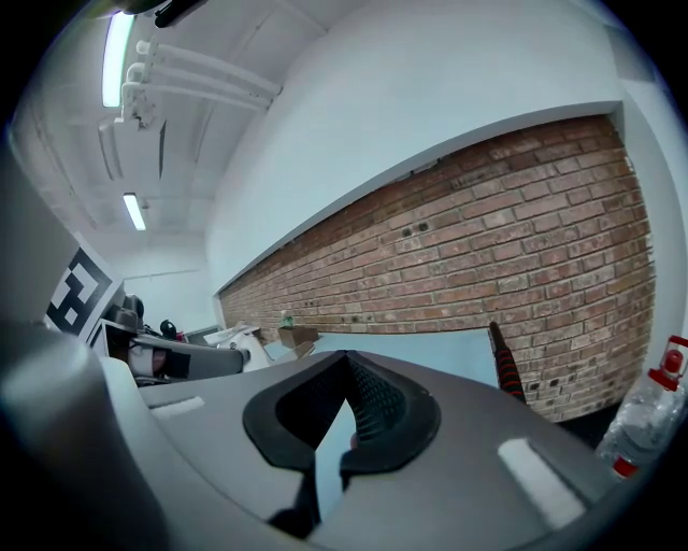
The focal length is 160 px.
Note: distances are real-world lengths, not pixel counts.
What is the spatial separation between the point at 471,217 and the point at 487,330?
419mm

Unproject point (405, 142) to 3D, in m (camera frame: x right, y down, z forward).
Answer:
(0.212, -0.467, 0.466)

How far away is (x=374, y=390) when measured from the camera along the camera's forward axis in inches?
2.70

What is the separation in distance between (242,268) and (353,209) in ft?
4.503

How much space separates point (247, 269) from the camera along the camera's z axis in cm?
158.1

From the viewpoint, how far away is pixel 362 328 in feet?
2.768

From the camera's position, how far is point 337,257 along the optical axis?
0.898 m

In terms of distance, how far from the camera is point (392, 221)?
0.679 meters

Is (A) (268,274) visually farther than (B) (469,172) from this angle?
Yes

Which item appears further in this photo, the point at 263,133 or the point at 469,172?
the point at 263,133

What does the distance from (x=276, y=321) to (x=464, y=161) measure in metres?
1.740

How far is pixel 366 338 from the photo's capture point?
0.779 metres

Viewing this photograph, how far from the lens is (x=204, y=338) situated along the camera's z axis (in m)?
1.579

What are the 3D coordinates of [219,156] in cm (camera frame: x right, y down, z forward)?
(-180.1, -166.4, 165.0)

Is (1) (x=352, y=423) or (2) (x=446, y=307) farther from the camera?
(2) (x=446, y=307)

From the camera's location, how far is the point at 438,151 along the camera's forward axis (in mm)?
441

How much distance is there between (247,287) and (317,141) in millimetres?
1823
